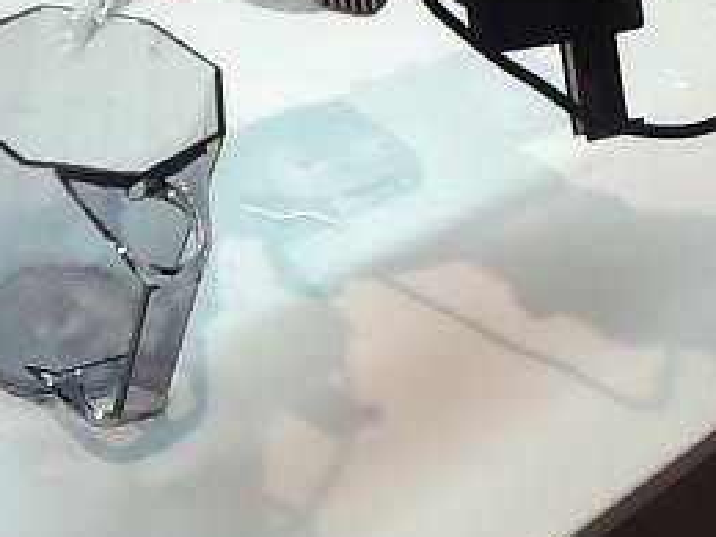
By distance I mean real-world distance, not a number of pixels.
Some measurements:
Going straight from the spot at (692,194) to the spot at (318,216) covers 18.4 centimetres.
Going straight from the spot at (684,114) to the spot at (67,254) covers 36.9 centimetres.
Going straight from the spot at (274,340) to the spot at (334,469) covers 5.6 centimetres.
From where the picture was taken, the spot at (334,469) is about 41.0 centimetres away.
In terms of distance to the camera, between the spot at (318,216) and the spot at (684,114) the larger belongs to the spot at (684,114).
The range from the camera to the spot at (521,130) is 57.2 centimetres.
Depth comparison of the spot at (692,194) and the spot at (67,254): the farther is the spot at (692,194).
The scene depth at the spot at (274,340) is 44.4 centimetres.
